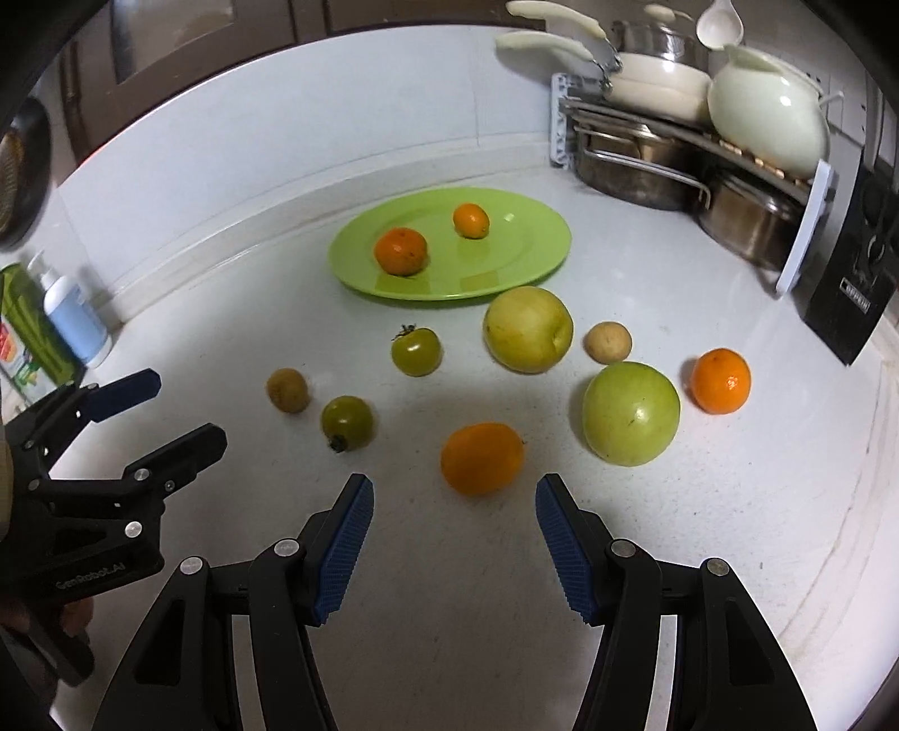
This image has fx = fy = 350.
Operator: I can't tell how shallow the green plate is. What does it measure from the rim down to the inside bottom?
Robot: 15 millimeters.
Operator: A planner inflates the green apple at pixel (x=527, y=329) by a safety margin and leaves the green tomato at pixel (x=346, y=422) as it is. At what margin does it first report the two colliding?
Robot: 72 millimeters.
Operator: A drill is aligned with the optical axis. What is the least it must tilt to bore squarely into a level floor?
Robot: 42°.
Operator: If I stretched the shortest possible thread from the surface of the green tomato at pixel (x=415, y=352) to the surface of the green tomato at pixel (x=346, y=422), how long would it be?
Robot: 35 millimeters.
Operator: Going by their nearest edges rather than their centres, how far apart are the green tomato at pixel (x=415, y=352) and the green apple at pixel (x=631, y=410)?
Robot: 85 millimeters.
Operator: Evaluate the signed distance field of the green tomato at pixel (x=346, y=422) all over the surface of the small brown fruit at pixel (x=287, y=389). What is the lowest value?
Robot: 30 millimeters.
